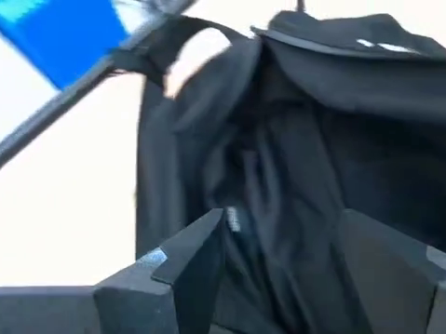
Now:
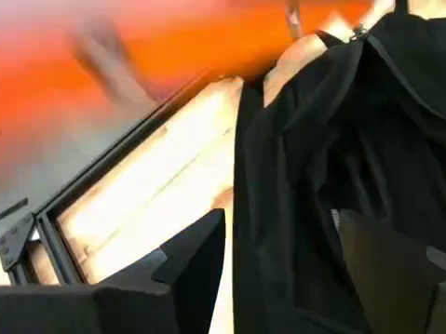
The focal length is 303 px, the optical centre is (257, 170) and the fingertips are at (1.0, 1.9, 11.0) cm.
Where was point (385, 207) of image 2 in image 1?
[274, 206]
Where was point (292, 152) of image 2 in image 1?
[187, 150]
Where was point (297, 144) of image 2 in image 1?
[192, 142]
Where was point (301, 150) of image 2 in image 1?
[196, 148]
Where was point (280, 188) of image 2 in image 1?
[175, 188]
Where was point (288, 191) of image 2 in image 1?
[182, 191]
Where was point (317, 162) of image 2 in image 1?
[213, 161]
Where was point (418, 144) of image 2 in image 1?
[312, 139]
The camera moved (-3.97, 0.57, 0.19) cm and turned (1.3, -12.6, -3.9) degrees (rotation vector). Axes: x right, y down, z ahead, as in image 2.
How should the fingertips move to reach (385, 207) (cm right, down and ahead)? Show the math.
Match in image 1: (274, 206)
Lens distortion: small
With the camera's turn undone = (274, 206) rotated by (-1.3, 12.6, 3.9) degrees = (340, 218)
Parallax in x = 340 - 385 = -45 px
Pixels from centre = 340 - 257 = 83 px
Depth = (focal length * move right - pixels from centre * move ahead) / parallax = (303 * (-3.97) - 83 * 0.19) / (-45) = (-1202.91 - 15.77) / (-45) = -1218.68 / (-45) = 27.1 cm
Right of the camera = (x - centre x) * depth / focal length = (385 - 257) * 27.1 / 303 = 11.4 cm
Down from the camera = (y - centre y) * depth / focal length = (207 - 170) * 27.1 / 303 = 3.3 cm
From the fingertips = (right, down, depth) - fingertips = (11.4, 3.3, 27.1) - (1.0, 1.9, 11.0) = (10.4, 1.4, 16.1) cm
Would closing now pinch that exact spot? no
